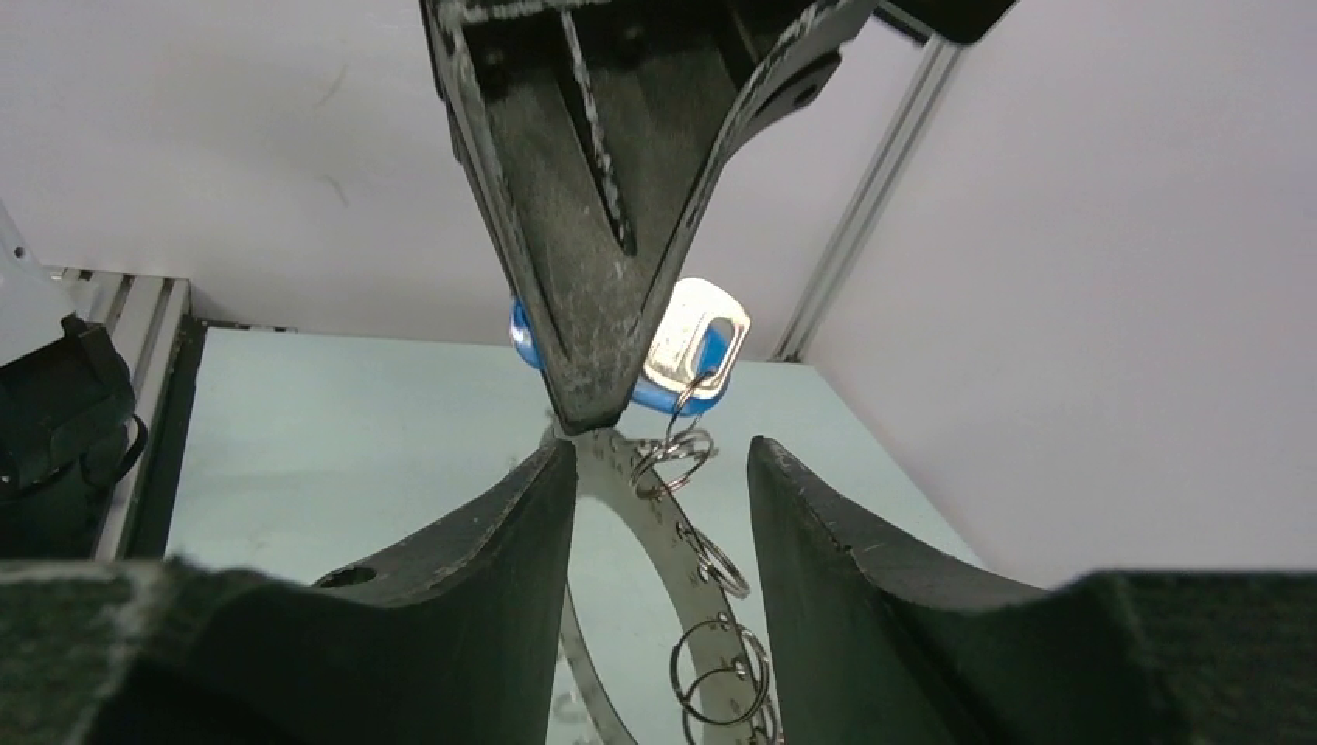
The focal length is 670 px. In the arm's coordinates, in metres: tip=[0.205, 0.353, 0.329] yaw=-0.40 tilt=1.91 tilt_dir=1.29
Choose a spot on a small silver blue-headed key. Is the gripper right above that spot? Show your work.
Small silver blue-headed key: at (699, 345)
Spot straight below the gripper: (661, 451)
Error right in the picture ≈ 0.000 m
Error up in the picture ≈ 0.005 m
Picture right, in the arm's axes = (cos(yaw), sin(yaw)) = (cos(-0.40), sin(-0.40)) = (0.921, -0.389)
Picture up, in the arm's axes = (-sin(yaw), cos(yaw)) = (0.389, 0.921)
Move = error right * picture right + error up * picture up = 0.000 * (0.921, -0.389) + 0.005 * (0.389, 0.921) = (0.002, 0.005) m
Target = tip + move = (0.205, 0.353) + (0.002, 0.005) = (0.207, 0.358) m
Length of the move = sqrt(0.002^2 + 0.005^2) = 0.005 m
Lined up (within 0.02 m)? 0.005 < 0.02, so yes
